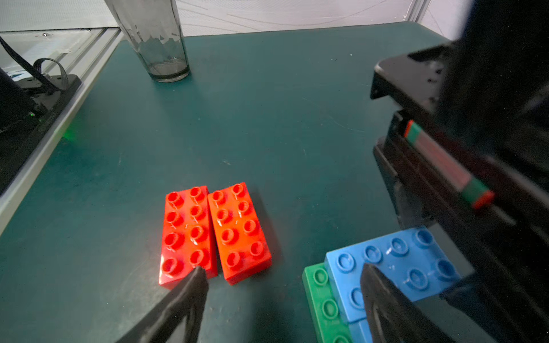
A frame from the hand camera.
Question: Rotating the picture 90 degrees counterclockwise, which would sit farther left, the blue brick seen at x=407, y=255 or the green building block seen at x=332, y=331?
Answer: the blue brick

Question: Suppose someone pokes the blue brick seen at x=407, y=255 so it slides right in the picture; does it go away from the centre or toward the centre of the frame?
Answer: away from the centre

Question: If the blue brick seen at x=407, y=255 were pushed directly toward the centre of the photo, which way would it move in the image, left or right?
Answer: left

